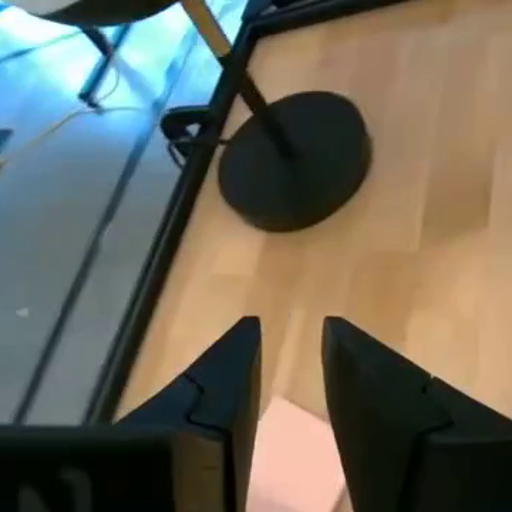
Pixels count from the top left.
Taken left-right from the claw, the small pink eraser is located 2.3 centimetres to the right.
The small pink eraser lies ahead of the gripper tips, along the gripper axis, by 15.4 centimetres.
